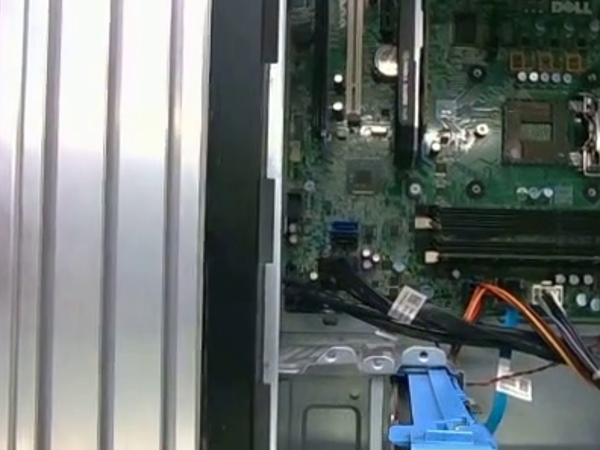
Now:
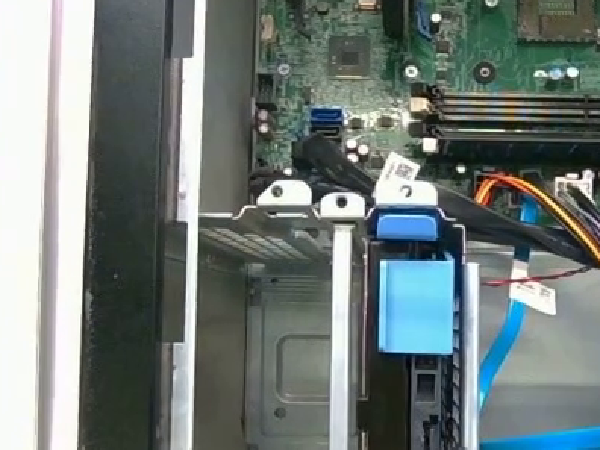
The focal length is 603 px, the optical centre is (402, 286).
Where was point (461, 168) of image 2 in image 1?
[456, 273]
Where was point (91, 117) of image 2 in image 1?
[203, 313]
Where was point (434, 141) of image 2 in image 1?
[434, 254]
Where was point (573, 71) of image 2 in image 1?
[549, 191]
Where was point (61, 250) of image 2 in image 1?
[118, 333]
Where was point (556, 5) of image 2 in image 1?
[536, 132]
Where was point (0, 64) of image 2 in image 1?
[64, 172]
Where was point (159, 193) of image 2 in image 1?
[252, 367]
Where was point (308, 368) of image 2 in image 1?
[327, 432]
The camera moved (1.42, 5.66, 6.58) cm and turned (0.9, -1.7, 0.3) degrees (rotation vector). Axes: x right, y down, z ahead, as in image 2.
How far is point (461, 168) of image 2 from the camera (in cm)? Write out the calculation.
In image 1: (456, 273)
Lens distortion: small
With the camera's turn undone = (456, 273) rotated by (-0.9, 1.7, -0.3) degrees = (474, 282)
Disparity in y = 282 - 168 = 114 px
Pixels from centre = 282 - 286 = -4 px
Depth = (focal length × move down - pixels from centre × move ahead) / disparity = (603 × 5.66 - (-4) × 6.58) / 114 = (3412.98 - (-26.32)) / 114 = 3439.3 / 114 = 30.2 cm
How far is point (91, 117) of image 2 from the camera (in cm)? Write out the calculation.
In image 1: (203, 313)
Lens distortion: small
With the camera's turn undone = (203, 313) rotated by (-0.9, 1.7, -0.3) degrees = (223, 323)
Disparity in y = 323 - 117 = 206 px
Pixels from centre = 323 - 286 = 37 px
Depth = (focal length × move down - pixels from centre × move ahead) / disparity = (603 × 5.66 - 37 × 6.58) / 206 = (3412.98 - 243.46) / 206 = 3169.52 / 206 = 15.4 cm
